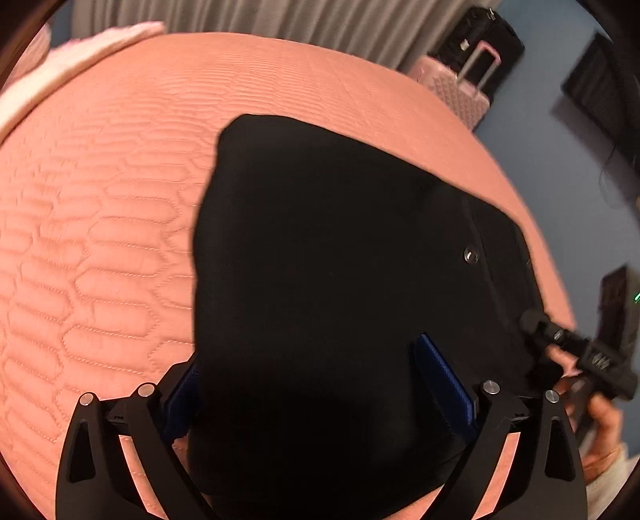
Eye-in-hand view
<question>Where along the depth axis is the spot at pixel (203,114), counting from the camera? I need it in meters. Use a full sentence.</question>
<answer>The spot at pixel (203,114) lies at roughly 0.183 m from the camera.</answer>
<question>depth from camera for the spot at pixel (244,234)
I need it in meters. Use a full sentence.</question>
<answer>In camera coordinates, the spot at pixel (244,234) has a depth of 0.119 m.</answer>
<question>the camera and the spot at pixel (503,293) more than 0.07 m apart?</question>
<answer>yes</answer>
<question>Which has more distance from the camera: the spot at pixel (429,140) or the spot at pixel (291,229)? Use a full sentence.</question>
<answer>Of the pair the spot at pixel (291,229) and the spot at pixel (429,140), the one farther out is the spot at pixel (429,140).</answer>
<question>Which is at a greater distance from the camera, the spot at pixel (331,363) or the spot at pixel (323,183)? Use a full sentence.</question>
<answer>In this photo, of the spot at pixel (331,363) and the spot at pixel (323,183), the more distant one is the spot at pixel (323,183).</answer>
